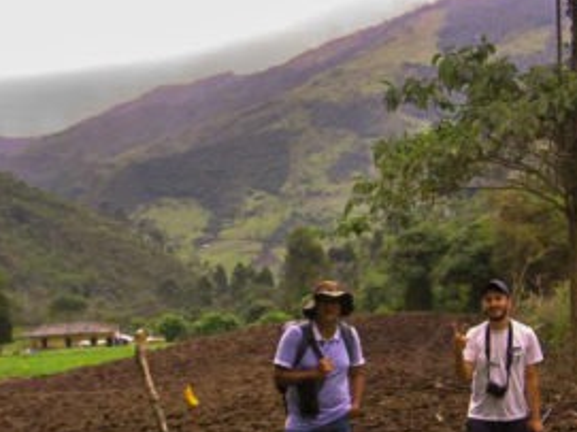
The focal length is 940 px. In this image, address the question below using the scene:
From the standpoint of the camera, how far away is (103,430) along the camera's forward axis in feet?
52.8

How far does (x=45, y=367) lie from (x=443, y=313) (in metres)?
21.3

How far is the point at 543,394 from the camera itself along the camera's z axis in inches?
592

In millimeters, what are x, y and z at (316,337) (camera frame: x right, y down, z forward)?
(211, 901, 6956)

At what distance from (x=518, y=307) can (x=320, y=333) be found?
1813 centimetres

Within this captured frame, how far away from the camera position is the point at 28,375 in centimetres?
3957

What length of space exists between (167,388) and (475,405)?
17.8m

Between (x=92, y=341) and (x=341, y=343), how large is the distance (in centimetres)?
7645

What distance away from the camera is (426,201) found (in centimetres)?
1409

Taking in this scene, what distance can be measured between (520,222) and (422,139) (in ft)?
68.3

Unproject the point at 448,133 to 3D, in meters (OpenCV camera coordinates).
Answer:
(2.25, -1.15, 13.19)

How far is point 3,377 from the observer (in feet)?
131

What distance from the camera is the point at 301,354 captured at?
6.93 m

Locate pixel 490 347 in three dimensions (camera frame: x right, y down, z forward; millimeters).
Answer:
(1513, 986, 6887)

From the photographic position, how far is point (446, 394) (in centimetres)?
1698

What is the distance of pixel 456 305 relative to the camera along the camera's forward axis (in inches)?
1597

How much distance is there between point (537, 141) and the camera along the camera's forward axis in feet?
45.6
